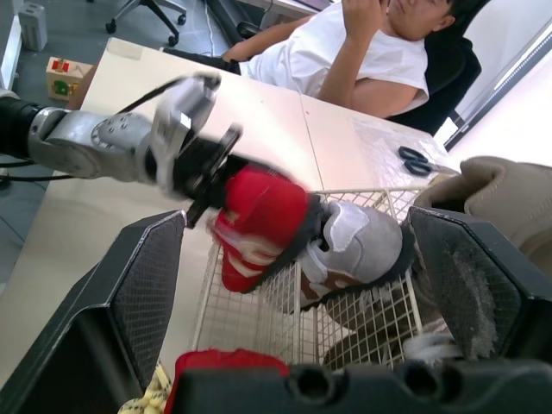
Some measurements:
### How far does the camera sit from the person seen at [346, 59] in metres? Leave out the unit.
0.865

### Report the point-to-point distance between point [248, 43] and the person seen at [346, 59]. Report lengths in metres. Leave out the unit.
0.331

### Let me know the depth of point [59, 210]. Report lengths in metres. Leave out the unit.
0.372

